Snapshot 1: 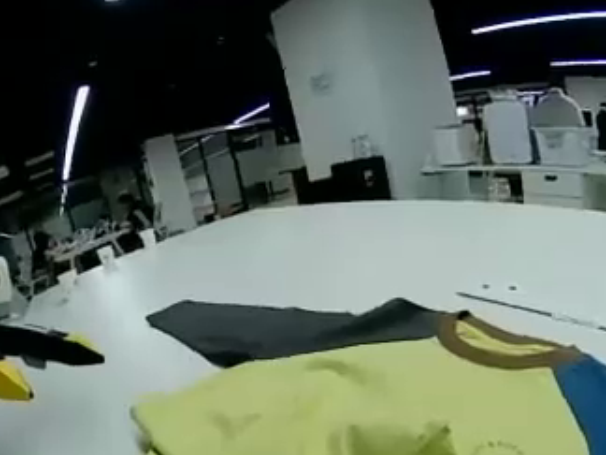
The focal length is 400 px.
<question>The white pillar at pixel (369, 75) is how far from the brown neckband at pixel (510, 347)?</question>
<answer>Around 277.8 cm</answer>
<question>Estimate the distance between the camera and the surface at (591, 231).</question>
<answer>Around 60.0 cm</answer>
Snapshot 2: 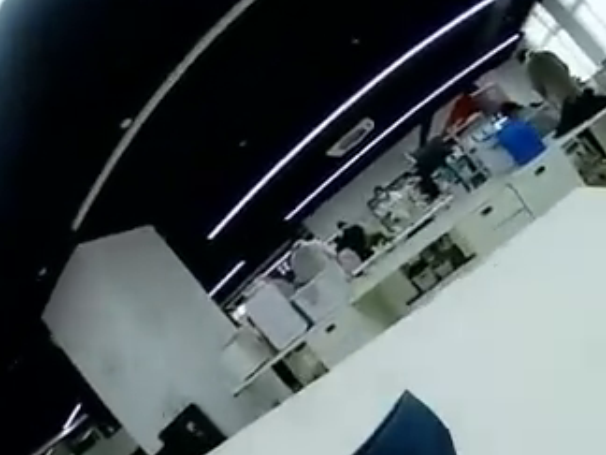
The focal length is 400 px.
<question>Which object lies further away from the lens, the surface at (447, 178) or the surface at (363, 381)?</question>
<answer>The surface at (447, 178)</answer>
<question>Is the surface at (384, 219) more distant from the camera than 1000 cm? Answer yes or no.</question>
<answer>No</answer>
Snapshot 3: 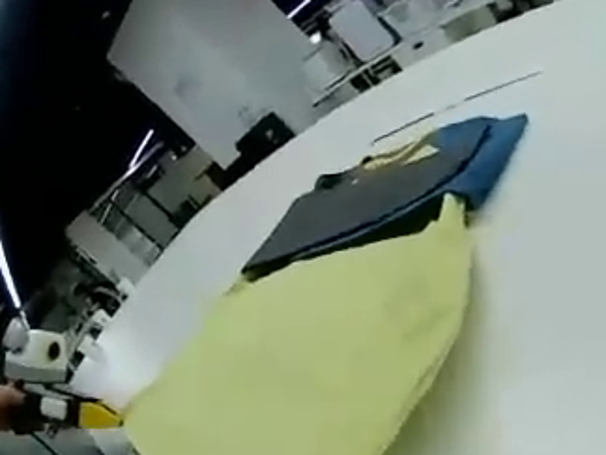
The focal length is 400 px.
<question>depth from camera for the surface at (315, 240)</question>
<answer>Around 35.1 cm</answer>
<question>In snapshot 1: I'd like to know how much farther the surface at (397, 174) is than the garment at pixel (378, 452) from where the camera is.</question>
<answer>Around 265.9 cm</answer>
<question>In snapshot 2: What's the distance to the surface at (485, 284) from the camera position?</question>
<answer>Around 74.0 cm</answer>
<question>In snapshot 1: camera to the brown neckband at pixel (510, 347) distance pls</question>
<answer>Around 28.4 cm</answer>
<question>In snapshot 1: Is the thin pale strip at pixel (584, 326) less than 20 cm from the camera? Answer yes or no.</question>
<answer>No</answer>
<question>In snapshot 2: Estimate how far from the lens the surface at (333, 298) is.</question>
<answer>Around 239.4 cm</answer>
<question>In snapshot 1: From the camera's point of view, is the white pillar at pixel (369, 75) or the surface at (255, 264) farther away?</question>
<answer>The white pillar at pixel (369, 75)</answer>
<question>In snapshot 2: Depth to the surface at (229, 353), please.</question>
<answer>Around 260.8 cm</answer>
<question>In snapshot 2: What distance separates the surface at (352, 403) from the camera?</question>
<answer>Around 66.0 cm</answer>
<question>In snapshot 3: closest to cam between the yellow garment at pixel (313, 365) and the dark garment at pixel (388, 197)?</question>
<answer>The yellow garment</answer>
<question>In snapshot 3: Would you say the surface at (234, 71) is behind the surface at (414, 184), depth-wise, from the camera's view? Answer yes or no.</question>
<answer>Yes</answer>
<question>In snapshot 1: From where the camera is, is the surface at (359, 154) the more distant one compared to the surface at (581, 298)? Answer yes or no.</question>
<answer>Yes</answer>
